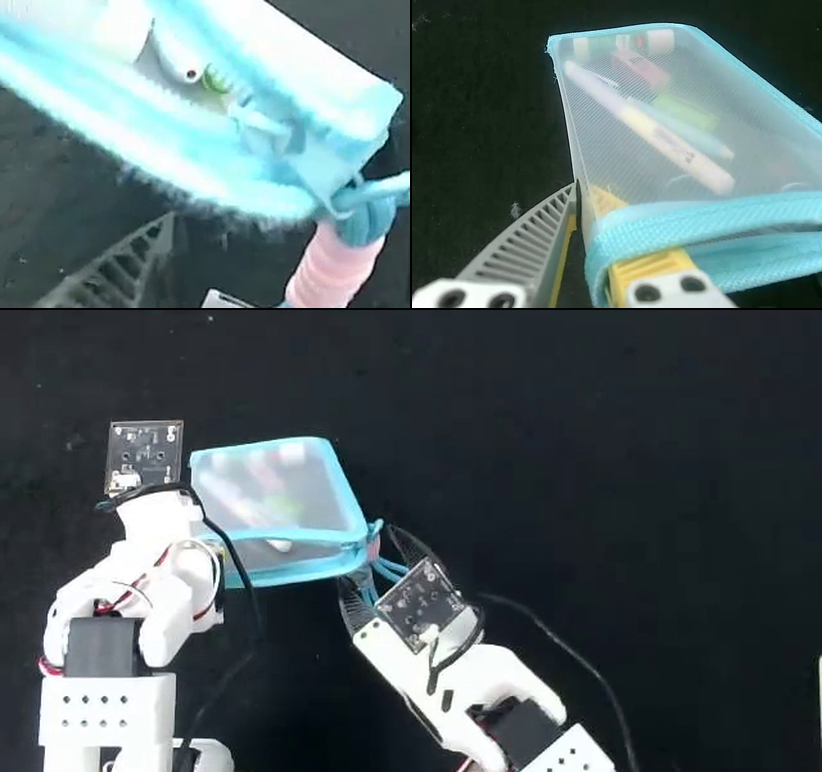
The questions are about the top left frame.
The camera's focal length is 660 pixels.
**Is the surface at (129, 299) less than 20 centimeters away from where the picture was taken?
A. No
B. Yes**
B

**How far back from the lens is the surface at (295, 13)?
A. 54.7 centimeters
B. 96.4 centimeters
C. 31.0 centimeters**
C

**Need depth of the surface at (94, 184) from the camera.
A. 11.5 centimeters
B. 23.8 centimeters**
B

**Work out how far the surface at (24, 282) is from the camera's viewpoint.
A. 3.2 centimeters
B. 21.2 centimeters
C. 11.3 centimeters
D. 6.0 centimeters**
B

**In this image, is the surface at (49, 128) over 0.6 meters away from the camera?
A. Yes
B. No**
B

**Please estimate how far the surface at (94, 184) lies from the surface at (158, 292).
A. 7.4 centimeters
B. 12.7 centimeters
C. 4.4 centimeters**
B

